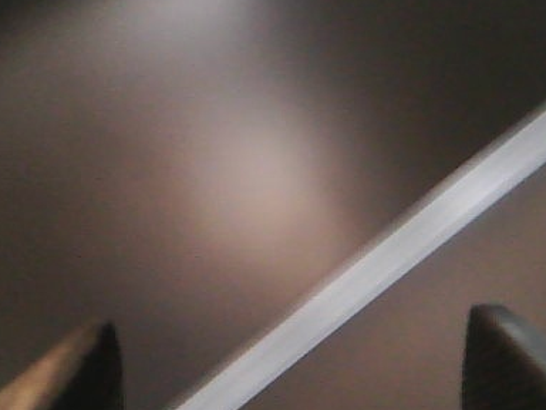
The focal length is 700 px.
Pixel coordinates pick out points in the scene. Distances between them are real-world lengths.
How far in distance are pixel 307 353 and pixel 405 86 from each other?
0.237m

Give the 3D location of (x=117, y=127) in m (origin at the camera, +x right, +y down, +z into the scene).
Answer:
(-0.133, -0.066, 0.604)

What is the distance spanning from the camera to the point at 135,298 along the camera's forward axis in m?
0.532

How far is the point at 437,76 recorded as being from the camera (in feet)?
1.934

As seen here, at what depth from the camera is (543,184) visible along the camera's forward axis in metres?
0.547

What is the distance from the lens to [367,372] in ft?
1.695

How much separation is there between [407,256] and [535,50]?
0.207 meters

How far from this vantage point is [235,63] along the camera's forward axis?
0.626m

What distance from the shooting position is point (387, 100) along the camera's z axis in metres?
0.587

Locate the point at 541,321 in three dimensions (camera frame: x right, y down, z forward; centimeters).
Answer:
(18.9, 8.2, 49.7)

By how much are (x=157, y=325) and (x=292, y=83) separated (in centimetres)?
23.6

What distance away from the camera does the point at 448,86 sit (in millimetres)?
583

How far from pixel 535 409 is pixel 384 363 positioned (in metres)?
0.438

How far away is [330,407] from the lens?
1.682 feet

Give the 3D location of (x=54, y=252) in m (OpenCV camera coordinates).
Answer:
(-0.170, 0.037, 0.560)

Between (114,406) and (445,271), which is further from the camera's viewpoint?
(445,271)

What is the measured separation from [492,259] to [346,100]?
178 mm

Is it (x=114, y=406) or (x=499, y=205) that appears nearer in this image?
(x=114, y=406)

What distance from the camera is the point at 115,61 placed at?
2.080 feet

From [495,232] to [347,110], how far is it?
156mm
